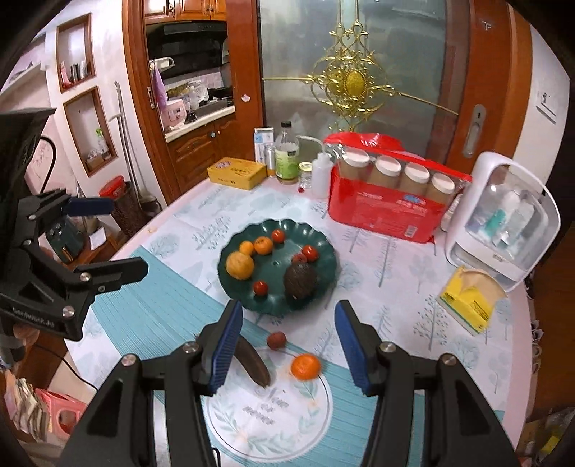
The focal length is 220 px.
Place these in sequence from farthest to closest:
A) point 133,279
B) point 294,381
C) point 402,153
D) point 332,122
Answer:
point 332,122
point 402,153
point 294,381
point 133,279

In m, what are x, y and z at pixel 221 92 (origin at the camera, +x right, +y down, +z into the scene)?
(-0.603, -1.397, 1.551)

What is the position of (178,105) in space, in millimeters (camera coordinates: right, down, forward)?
(-735, -944, 1106)

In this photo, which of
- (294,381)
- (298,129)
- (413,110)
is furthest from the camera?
(298,129)

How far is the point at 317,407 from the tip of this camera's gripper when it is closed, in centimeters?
25.5

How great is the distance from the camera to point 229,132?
63.08 inches

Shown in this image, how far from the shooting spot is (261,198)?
61.9cm

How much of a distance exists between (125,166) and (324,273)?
151.8cm

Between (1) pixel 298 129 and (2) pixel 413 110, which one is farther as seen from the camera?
(1) pixel 298 129

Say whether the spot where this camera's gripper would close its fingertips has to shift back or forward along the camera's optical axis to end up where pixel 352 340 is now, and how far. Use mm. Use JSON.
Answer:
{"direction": "back", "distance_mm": 45}

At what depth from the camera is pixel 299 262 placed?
1.275ft

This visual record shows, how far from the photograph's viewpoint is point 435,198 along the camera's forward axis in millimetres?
376

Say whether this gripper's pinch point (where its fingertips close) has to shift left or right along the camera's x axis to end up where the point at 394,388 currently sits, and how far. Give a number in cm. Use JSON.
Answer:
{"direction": "right", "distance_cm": 3.2}

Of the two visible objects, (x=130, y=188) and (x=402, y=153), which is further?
(x=130, y=188)

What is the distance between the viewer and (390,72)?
38.3 centimetres

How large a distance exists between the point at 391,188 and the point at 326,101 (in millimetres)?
350

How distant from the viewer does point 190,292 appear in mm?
413

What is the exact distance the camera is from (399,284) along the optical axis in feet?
1.360

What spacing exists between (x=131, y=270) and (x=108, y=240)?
1449 millimetres

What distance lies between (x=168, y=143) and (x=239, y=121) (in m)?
0.763

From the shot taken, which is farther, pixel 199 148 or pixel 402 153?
pixel 199 148

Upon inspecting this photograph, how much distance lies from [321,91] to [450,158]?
414 mm

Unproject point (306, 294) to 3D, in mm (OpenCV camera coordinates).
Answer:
(31, 79, 366)

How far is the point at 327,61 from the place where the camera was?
0.442 metres

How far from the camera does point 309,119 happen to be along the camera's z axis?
0.605 m

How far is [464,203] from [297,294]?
1.355 ft

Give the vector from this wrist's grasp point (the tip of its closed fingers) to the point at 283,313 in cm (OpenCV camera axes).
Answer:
(-0.9, 7.5, 22.9)
